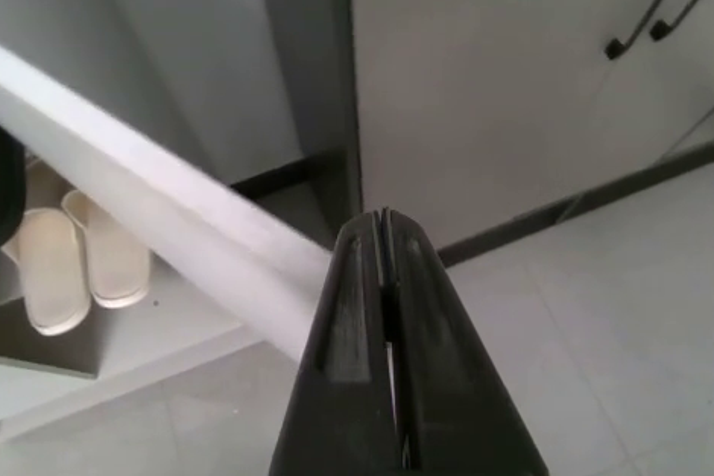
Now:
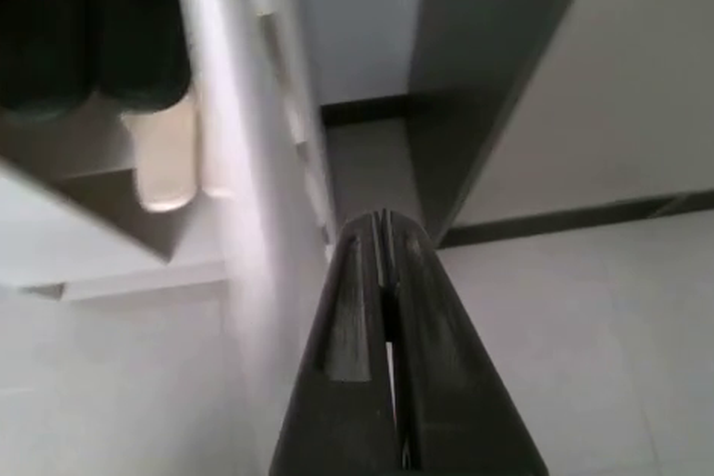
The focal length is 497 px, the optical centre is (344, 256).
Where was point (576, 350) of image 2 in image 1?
[526, 365]
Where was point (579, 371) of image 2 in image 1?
[535, 385]
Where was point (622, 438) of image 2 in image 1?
[593, 442]
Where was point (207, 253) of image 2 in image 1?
[137, 357]
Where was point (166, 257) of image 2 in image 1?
[92, 373]
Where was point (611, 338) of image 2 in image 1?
[556, 345]
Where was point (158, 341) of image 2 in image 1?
[108, 458]
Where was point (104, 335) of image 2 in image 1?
[49, 465]
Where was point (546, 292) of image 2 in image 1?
[483, 315]
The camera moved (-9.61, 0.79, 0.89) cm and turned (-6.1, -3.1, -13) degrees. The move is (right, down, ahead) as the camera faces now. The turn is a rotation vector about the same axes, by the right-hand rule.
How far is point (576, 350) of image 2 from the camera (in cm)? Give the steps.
Same point in image 1: (526, 365)
Lens distortion: small
Without the rotation = (526, 365) rotated by (6.1, 3.1, 13) degrees = (529, 353)
Shift in x = 529 - 576 = -47 px
Pixels from centre = 529 - 344 = 185 px
Depth = (focal length * move right - pixels from centre * move ahead) / shift = (497 * (-9.61) - 185 * 0.89) / (-47) = (-4776.17 - 164.65) / (-47) = -4940.82 / (-47) = 105.1 cm
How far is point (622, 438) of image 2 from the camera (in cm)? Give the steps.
Same point in image 1: (593, 442)
Lens distortion: small
Without the rotation = (593, 442) rotated by (6.1, 3.1, 13) degrees = (574, 441)
Shift in x = 574 - 622 = -48 px
Pixels from centre = 574 - 344 = 230 px
Depth = (focal length * move right - pixels from centre * move ahead) / shift = (497 * (-9.61) - 230 * 0.89) / (-48) = (-4776.17 - 204.7) / (-48) = -4980.87 / (-48) = 103.8 cm
